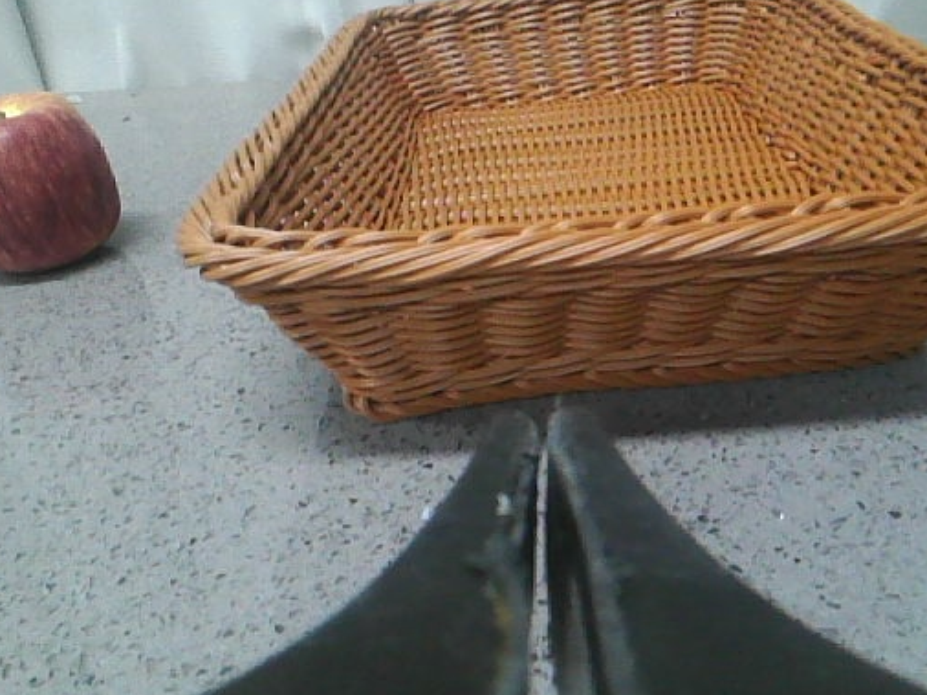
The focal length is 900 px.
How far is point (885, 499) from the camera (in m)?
0.22
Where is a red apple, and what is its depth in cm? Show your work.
Position in the image: (26, 184)
Endpoints: (34, 92), (34, 272)
Size in the image = 272 - 92 = 180 px
Real size ≈ 7.4 cm
Depth = focal length · real size / size in the image = 900 · 7.4 / 180 = 37.0 cm
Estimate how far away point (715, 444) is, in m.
0.24
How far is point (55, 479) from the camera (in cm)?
25.3
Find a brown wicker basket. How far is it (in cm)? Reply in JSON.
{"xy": [643, 281], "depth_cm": 22.2}
